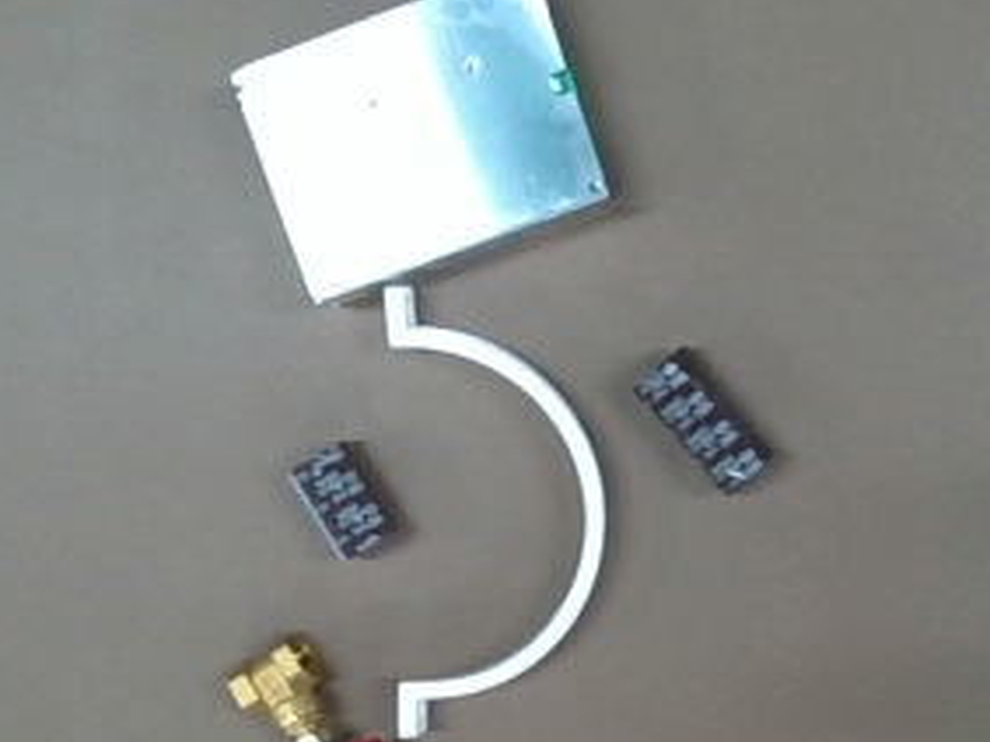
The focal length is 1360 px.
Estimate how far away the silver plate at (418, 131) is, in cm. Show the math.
True span ≈ 13.0 cm
Opposite edges: (274, 190), (572, 78)
Span in the image = √((572 − 274)² + (190 − 78)²) = 318 px
Depth = focal length × true span ÷ span in the image = 1360 × 13.0 ÷ 318 = 55.6 cm
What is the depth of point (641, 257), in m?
0.587
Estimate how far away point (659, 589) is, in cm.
61.0
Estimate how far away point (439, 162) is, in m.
0.551
